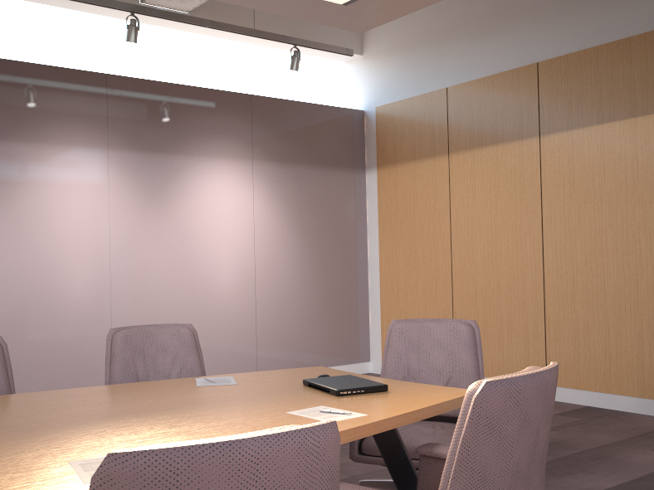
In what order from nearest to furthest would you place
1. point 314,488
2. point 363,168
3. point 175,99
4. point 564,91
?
point 314,488 < point 564,91 < point 175,99 < point 363,168

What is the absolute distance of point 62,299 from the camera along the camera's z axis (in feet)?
20.7

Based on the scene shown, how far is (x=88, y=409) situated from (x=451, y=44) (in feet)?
19.6

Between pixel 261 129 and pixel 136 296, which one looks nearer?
pixel 136 296

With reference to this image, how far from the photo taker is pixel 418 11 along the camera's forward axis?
790 cm

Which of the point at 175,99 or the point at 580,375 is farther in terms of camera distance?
the point at 175,99

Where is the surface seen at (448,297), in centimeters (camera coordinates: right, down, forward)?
(124, 53, 756)

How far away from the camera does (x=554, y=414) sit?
19.6 feet

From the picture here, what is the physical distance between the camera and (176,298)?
6987 mm

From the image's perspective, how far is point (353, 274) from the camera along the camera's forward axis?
27.5ft

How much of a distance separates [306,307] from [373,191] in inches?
62.1

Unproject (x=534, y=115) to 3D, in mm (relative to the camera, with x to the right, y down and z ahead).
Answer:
(1881, -1173, 6750)

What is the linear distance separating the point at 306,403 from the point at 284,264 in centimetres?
516

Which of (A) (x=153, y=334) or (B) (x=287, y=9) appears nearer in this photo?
(A) (x=153, y=334)

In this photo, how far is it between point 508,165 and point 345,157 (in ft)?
6.76

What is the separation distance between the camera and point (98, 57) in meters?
6.94

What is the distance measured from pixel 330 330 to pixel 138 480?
22.9ft

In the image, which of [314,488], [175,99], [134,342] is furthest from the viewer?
[175,99]

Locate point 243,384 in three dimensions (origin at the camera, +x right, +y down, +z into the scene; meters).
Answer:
(-0.36, 0.59, 3.12)

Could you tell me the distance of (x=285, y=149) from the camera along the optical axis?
25.8ft

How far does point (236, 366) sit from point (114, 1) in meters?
3.68

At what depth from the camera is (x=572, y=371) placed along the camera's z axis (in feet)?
21.1

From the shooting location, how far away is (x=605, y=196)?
6207 millimetres
